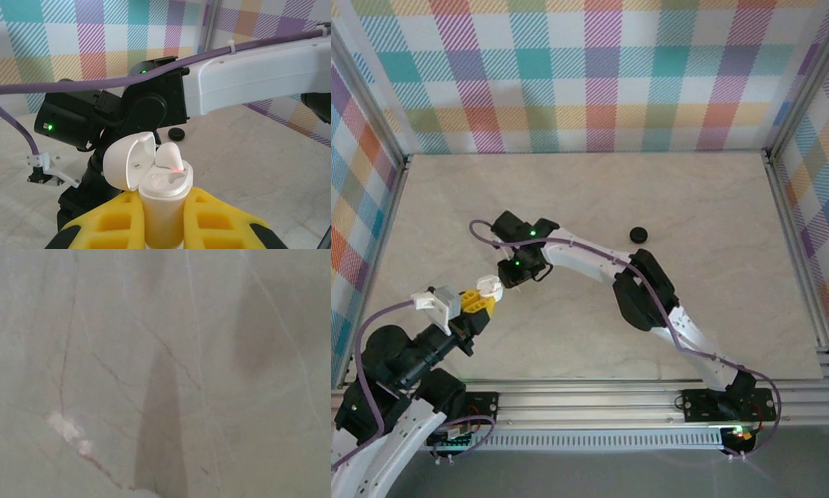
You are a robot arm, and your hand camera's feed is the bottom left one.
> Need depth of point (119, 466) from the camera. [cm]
11.4 centimetres
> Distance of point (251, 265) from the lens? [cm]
9.8 centimetres
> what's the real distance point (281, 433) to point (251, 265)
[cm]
4.3 centimetres
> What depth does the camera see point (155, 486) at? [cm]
11.2 centimetres
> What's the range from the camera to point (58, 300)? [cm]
11.3 centimetres
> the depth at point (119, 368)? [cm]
11.1 centimetres
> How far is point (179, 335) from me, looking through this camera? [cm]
10.5 centimetres
